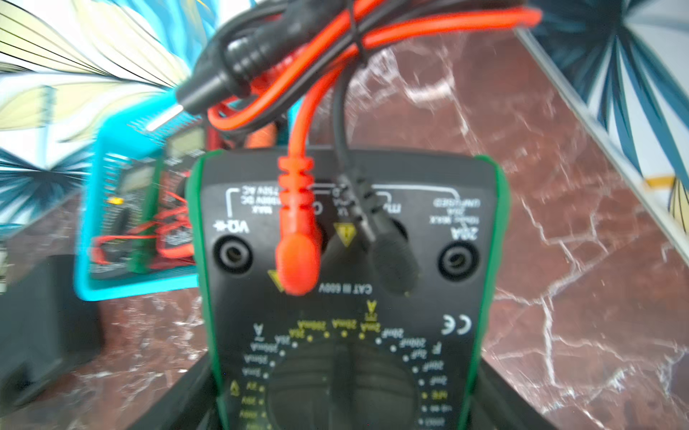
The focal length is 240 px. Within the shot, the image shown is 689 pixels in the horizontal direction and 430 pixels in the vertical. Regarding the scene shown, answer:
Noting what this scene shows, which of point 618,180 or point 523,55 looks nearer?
point 618,180

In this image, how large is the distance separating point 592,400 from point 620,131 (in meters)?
0.300

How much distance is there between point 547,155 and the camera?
29.6cm

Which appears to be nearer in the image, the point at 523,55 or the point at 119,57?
the point at 523,55

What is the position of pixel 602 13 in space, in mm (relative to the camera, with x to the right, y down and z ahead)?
(300, -210, 273)

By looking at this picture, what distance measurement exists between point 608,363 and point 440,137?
290 mm

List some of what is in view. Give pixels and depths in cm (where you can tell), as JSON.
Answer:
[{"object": "basket", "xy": [89, 223], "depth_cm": 35.4}, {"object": "multimeter", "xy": [346, 297]}]

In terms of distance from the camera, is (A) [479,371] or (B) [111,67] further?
(B) [111,67]

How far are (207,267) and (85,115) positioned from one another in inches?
23.22

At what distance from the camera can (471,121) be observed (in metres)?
0.329

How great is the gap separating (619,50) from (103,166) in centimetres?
70.3

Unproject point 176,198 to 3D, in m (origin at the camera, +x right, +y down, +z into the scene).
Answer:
(-0.227, -0.017, 0.338)

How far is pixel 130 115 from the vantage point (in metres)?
0.375

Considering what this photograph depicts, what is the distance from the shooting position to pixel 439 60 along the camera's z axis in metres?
0.357

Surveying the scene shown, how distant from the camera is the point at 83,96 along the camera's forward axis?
408mm

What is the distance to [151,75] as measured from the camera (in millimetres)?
420

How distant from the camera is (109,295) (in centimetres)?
31.6

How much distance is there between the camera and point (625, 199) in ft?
0.877
